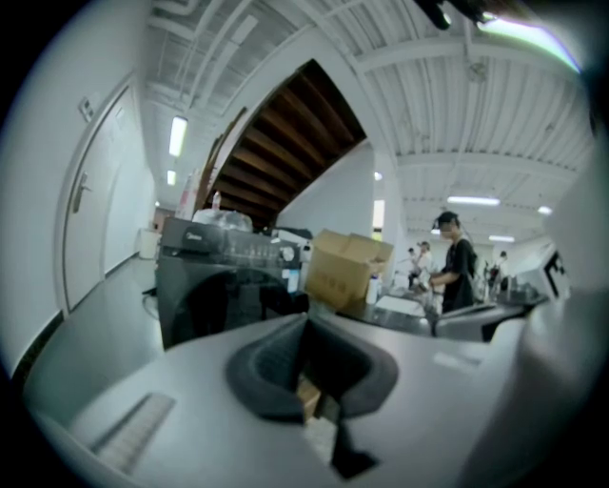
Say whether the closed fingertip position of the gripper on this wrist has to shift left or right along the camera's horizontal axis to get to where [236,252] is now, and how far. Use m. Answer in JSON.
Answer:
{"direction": "left", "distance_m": 0.255}

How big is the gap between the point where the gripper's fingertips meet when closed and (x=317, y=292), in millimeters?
1137

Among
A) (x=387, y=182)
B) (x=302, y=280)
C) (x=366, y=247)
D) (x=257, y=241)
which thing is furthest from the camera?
(x=387, y=182)

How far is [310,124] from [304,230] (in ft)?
4.09

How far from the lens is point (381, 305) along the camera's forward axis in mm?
761

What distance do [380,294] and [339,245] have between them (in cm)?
51.1

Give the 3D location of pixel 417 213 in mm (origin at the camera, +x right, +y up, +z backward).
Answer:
(3705, 1045, -3968)

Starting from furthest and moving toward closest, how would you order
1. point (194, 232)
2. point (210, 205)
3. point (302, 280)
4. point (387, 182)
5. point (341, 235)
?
point (387, 182) → point (210, 205) → point (302, 280) → point (341, 235) → point (194, 232)

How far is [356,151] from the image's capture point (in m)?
1.79

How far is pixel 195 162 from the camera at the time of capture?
91.44 inches

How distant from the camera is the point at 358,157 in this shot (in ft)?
5.82

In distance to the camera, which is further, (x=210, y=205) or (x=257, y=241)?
(x=210, y=205)

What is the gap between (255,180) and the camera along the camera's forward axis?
1.81 m

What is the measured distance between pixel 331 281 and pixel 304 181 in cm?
169.9

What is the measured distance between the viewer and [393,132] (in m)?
1.50

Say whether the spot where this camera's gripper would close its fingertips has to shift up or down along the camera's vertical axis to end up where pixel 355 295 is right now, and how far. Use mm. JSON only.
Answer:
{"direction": "down", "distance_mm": 315}

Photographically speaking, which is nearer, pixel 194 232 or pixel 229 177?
pixel 194 232

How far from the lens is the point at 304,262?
1614 millimetres

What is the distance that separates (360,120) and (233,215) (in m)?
1.71

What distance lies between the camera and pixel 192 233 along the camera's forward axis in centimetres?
38.3

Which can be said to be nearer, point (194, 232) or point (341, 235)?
point (194, 232)

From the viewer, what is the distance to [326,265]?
1138mm

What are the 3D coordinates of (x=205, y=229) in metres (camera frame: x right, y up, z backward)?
(-0.328, 0.050, -0.408)

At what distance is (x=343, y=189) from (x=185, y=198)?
1853 millimetres

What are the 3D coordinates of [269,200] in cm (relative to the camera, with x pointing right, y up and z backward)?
(-59.8, 73.3, -228.4)

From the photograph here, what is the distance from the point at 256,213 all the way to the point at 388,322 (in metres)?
2.38

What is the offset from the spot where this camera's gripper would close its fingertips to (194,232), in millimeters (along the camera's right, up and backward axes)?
(-361, 93, -277)
